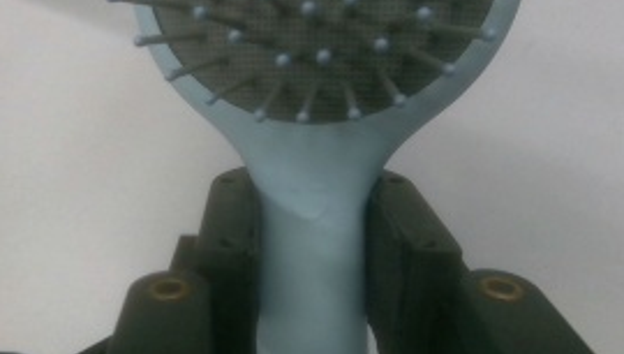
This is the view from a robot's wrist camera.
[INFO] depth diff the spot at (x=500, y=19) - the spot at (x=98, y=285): -9.3 centimetres
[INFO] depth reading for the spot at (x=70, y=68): 21.6 centimetres
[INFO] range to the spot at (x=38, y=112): 20.8 centimetres
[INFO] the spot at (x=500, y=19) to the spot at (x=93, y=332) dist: 15.9 centimetres
